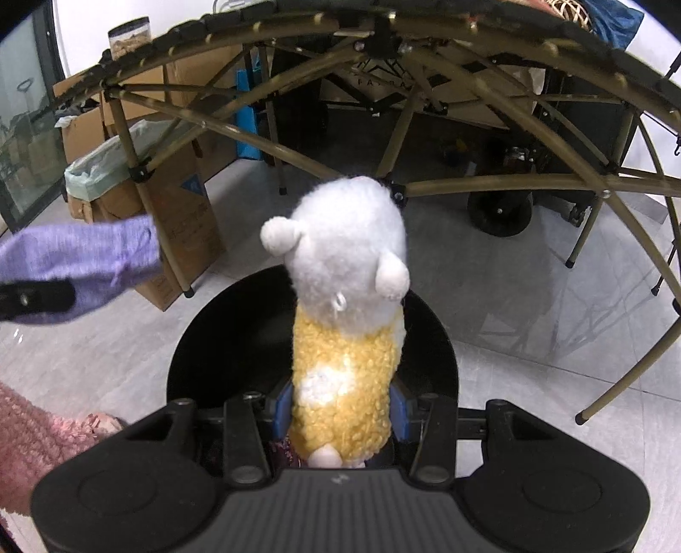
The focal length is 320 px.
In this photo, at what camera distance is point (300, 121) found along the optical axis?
0.73m

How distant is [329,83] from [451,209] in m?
0.47

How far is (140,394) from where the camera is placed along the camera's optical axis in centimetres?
49.2

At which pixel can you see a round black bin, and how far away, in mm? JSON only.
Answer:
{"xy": [238, 340], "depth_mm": 299}

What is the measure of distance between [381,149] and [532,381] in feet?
3.02

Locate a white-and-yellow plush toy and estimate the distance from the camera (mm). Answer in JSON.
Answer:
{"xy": [344, 298], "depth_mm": 108}

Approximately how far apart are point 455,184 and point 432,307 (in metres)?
0.36

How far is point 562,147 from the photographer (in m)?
0.17

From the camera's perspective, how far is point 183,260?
60.7cm

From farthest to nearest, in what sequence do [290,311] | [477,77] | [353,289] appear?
[290,311]
[477,77]
[353,289]

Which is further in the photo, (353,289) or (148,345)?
(148,345)

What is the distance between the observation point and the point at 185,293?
62.7 centimetres

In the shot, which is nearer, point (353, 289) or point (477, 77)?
point (353, 289)

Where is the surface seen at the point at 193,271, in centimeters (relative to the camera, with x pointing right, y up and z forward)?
(-33.2, 7.8, 65.1)

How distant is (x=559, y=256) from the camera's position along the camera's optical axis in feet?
2.24

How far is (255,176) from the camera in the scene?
96.4cm

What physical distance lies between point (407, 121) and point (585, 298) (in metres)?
0.60

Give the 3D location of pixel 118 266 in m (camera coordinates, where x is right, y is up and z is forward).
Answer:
(-0.121, 0.022, 0.140)

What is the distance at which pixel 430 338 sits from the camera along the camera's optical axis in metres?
0.25
